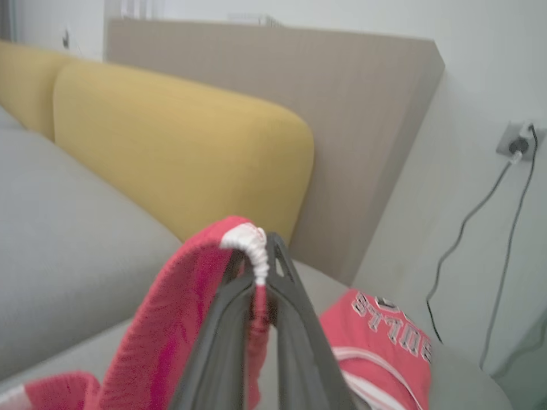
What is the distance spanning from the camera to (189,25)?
1.023 meters

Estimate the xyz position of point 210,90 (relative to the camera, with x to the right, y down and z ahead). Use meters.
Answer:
(-0.170, -0.310, 0.755)

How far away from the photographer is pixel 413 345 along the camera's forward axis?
1.423 feet

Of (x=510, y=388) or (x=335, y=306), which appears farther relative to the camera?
(x=510, y=388)

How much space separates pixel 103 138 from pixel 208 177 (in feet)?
1.679

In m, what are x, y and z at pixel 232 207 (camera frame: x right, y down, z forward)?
(-0.094, 0.006, 0.632)

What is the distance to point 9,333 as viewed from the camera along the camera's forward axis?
0.359 m

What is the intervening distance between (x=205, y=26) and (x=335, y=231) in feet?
2.735

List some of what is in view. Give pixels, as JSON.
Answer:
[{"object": "garment", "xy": [178, 318]}]

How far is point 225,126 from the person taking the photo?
2.032 feet

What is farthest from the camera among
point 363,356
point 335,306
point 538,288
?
point 538,288

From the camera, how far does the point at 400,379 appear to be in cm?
35.8

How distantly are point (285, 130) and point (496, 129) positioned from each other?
0.570 m

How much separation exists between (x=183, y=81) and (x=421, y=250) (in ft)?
2.953

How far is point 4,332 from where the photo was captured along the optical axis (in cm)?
35.5

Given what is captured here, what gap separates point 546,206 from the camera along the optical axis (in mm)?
721

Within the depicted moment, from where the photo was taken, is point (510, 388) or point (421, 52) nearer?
point (421, 52)

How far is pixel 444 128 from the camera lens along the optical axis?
818mm
